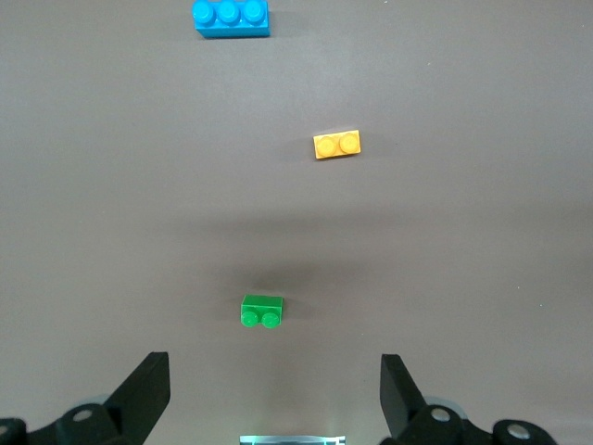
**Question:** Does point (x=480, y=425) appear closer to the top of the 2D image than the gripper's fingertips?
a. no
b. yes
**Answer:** a.

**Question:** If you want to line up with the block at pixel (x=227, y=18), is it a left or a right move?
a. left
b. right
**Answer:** a.

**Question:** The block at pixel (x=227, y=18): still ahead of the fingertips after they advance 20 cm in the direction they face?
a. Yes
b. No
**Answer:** a.

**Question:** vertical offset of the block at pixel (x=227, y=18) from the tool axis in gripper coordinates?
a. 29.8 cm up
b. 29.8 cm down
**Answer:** a.

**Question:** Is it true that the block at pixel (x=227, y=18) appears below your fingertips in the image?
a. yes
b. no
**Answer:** b.

